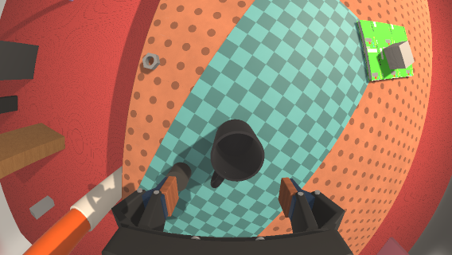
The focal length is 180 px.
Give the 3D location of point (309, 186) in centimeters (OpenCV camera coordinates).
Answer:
(16.9, 12.1, 31.7)

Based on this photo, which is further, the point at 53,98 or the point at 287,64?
the point at 53,98

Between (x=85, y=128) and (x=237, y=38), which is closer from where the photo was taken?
(x=237, y=38)

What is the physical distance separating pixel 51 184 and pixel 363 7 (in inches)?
103.75

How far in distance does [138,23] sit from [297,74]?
1.14 metres

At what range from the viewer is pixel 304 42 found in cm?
26.1

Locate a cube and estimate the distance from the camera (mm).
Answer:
[399,55], 208 mm

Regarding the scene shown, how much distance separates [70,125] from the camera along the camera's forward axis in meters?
1.08

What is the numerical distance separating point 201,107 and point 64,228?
1.453 feet

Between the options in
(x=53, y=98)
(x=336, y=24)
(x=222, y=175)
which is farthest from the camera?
(x=53, y=98)

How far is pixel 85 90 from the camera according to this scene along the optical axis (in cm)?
102.2

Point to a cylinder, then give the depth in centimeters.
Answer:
(180,174), 26.8 centimeters

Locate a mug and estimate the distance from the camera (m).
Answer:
(235, 153), 0.297 m

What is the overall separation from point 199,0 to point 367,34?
0.34 m

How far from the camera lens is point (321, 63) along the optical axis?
26.7 centimetres

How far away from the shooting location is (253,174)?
0.22m

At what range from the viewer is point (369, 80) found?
0.27 metres

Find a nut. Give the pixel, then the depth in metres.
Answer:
(147, 60), 0.266 metres

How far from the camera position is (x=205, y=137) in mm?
296

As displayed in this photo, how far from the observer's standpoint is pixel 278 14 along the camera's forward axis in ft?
0.83

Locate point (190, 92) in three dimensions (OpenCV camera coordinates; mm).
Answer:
(-58, -58, 283)

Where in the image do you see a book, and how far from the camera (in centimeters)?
[375,46], 24.4 centimeters
